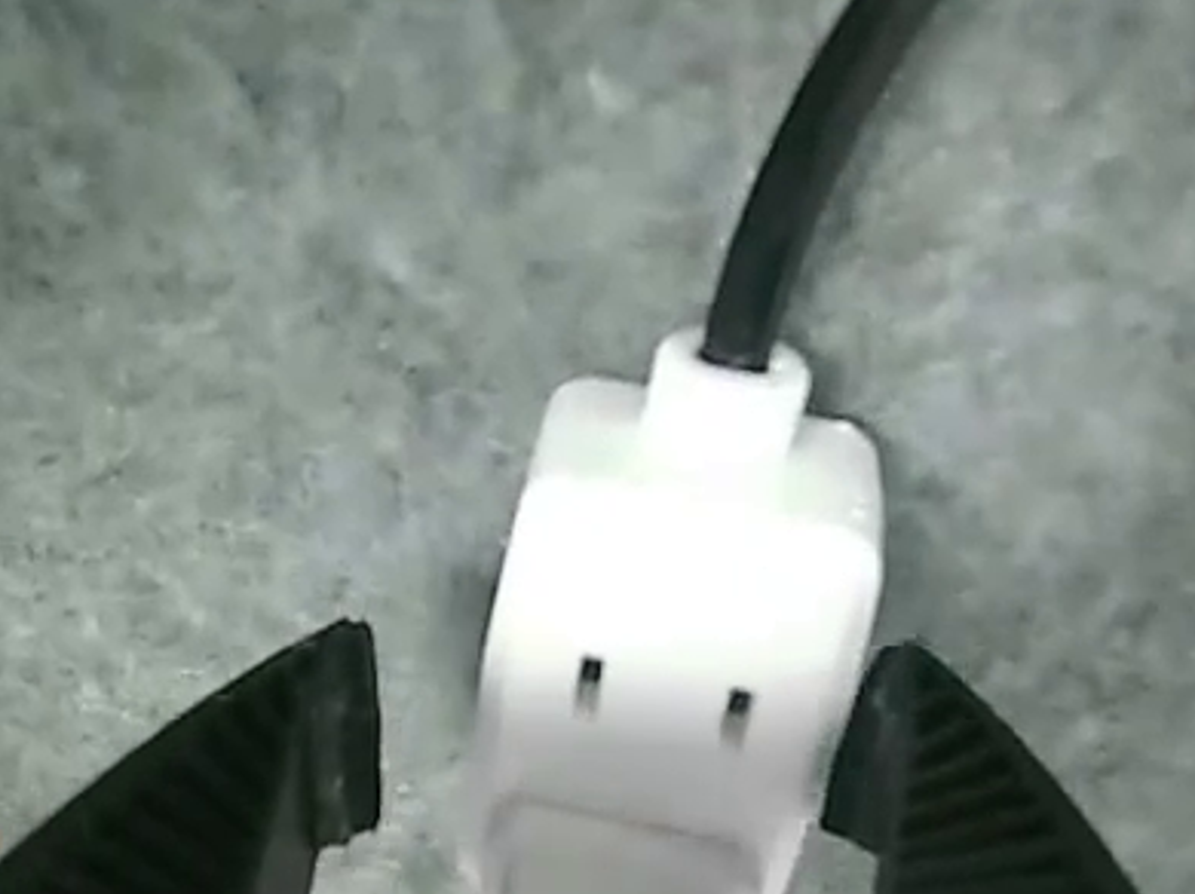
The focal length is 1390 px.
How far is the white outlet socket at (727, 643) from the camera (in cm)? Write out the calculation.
Physical size ~ 3.4 cm
Edge pixels: (498, 592), (860, 673)
Apparent size = sqrt((860 - 498)**2 + (673 - 592)**2) = 371 px
Depth = focal length * physical size / apparent size = 1390 * 3.4 / 371 = 12.7 cm
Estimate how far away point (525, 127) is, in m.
0.120
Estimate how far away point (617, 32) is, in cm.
11.4
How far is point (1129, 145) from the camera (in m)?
0.113
